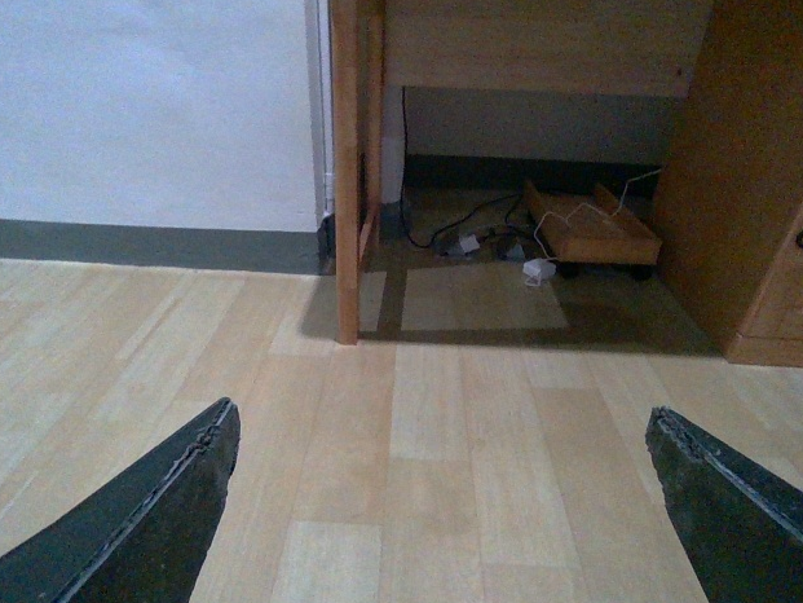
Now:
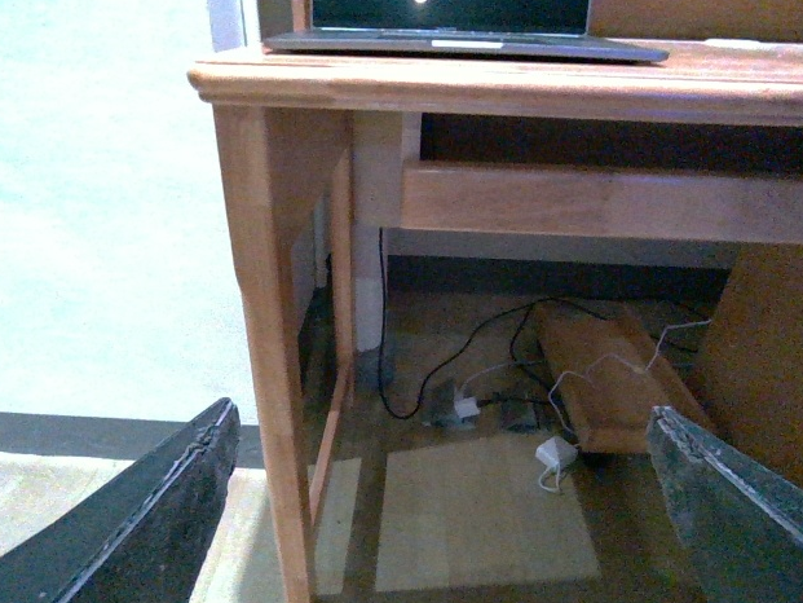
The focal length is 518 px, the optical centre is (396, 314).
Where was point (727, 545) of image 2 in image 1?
on the gripper
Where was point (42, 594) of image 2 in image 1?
on the gripper
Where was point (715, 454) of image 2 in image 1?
on the gripper
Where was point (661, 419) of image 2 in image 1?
on the gripper
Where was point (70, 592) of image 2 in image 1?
on the gripper
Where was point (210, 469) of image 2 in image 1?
on the gripper
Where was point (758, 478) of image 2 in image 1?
on the gripper
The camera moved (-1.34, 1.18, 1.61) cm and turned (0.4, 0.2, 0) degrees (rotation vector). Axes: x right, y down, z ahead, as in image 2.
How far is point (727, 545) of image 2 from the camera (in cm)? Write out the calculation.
In image 1: it moves with the camera, so can't triangulate
Depth by eye: about 8.0 cm
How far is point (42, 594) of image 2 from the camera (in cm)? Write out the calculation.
In image 1: it moves with the camera, so can't triangulate
Depth by eye: about 5.6 cm
